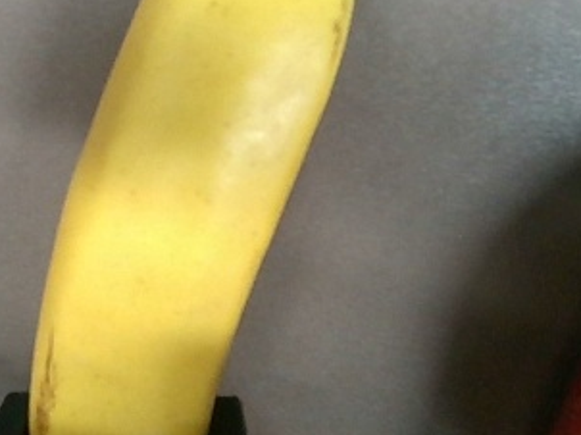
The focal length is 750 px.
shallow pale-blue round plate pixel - Not visible.
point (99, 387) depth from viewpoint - 129 mm.
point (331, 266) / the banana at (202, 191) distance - 53 mm.
